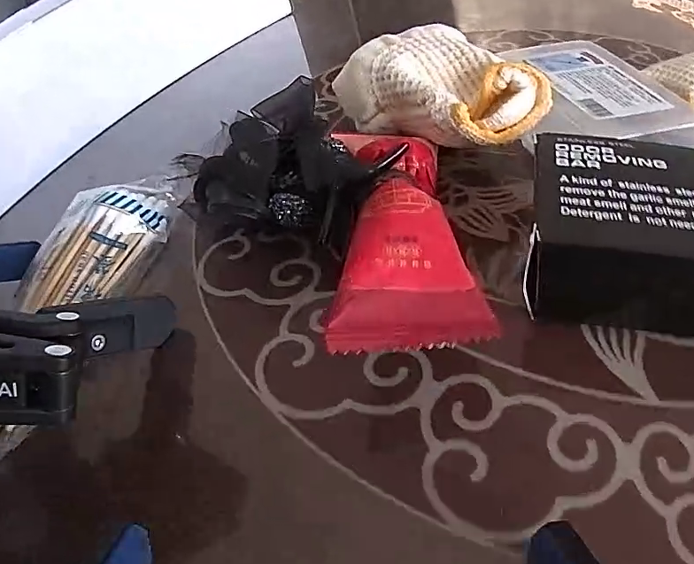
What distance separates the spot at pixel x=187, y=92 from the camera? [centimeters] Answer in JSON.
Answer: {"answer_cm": 37.9}
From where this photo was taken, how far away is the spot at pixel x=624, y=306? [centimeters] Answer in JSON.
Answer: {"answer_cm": 14.8}
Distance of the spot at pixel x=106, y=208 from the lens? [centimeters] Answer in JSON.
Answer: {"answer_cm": 20.7}
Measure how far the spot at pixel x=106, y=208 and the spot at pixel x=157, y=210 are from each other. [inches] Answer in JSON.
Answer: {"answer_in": 0.9}
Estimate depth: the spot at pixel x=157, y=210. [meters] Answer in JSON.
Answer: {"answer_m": 0.220}
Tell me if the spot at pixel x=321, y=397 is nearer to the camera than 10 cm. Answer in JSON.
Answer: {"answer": false}
